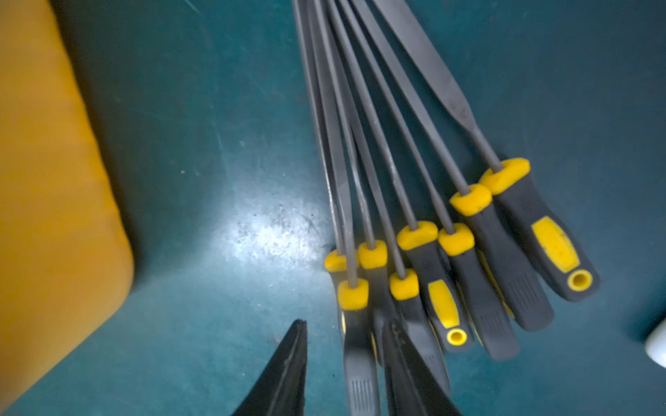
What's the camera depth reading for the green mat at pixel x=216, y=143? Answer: 10.6 centimetres.
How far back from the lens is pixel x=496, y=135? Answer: 9.4 centimetres.
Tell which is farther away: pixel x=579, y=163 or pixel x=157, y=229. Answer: Pixel x=157, y=229.
